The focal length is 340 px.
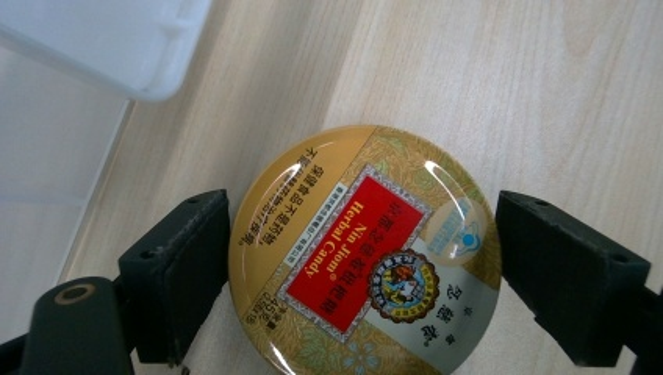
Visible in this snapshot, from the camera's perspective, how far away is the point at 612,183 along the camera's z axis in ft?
0.38

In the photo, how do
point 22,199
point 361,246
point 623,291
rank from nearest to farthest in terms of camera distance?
1. point 623,291
2. point 361,246
3. point 22,199

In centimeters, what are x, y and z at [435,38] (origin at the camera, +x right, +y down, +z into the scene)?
(3.7, -5.3, 11.9)

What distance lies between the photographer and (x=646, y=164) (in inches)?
4.64

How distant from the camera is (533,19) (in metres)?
0.12

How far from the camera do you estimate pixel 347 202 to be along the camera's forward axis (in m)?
0.08

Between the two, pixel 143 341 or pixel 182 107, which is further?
pixel 182 107

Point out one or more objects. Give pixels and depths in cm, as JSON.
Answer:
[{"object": "Nin Jiom herbal candy tin", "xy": [368, 252], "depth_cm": 8.7}]

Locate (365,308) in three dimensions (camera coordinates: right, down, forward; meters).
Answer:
(0.008, 0.030, 0.085)

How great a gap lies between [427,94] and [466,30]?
0.03 metres

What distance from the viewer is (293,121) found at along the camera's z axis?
114 mm

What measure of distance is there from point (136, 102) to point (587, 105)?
15.6 centimetres

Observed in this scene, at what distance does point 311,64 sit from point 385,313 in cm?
8.3

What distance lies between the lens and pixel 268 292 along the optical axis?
2.92 inches

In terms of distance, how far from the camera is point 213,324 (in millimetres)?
106

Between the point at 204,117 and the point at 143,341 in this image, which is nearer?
the point at 143,341

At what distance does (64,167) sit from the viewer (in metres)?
0.11
